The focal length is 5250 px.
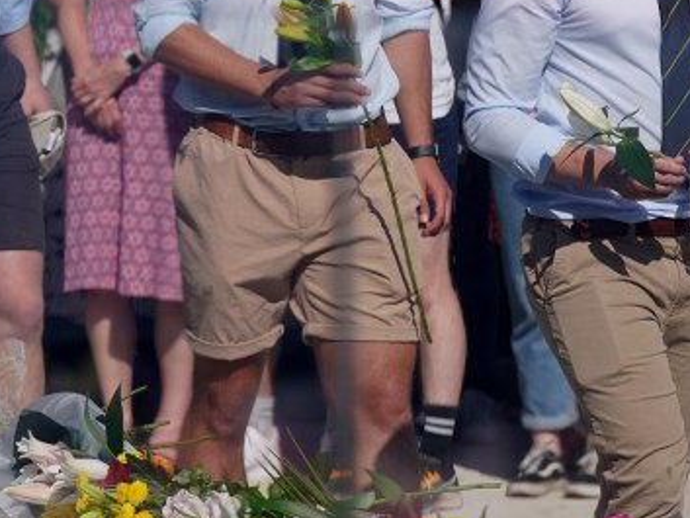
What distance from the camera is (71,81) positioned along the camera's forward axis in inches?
527

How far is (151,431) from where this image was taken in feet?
38.8

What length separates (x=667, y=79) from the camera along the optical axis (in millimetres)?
11568

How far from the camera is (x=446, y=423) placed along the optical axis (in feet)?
42.2

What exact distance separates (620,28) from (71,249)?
6.02ft

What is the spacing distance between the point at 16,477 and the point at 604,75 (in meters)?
1.57

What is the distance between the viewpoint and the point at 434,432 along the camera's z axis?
12.6 m

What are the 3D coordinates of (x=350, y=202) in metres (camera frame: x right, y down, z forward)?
(0.01, -0.12, 11.47)

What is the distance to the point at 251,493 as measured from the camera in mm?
11240

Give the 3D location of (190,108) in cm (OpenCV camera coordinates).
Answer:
(-36, -35, 1211)

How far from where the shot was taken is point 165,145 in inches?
508

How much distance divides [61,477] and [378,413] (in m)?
0.69

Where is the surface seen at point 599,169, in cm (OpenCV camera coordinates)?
(54, -19, 1124)

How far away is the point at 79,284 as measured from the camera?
12.5 meters

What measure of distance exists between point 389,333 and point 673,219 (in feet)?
2.20

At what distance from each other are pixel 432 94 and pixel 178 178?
165 centimetres

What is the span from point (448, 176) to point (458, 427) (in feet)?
2.28

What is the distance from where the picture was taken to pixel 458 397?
13.6 metres
